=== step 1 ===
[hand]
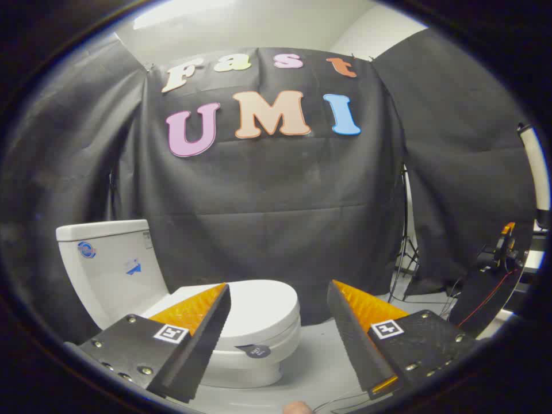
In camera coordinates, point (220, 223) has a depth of eighty-five centimetres.
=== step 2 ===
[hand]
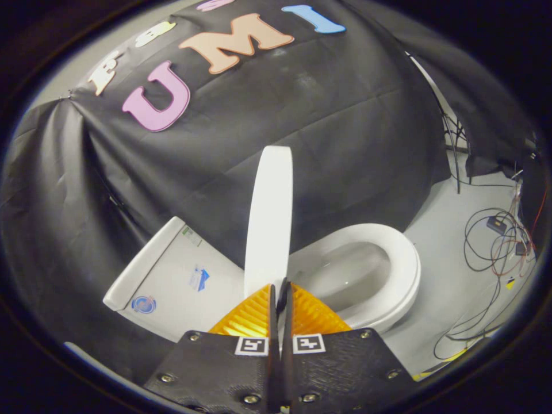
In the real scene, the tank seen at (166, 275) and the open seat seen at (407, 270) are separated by forty-nine centimetres, point to point.
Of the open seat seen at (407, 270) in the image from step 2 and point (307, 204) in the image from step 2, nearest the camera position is the open seat seen at (407, 270) in the image from step 2.
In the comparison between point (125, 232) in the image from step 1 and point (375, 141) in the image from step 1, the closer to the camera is point (125, 232) in the image from step 1.
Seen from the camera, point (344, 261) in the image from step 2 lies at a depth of forty-eight centimetres.
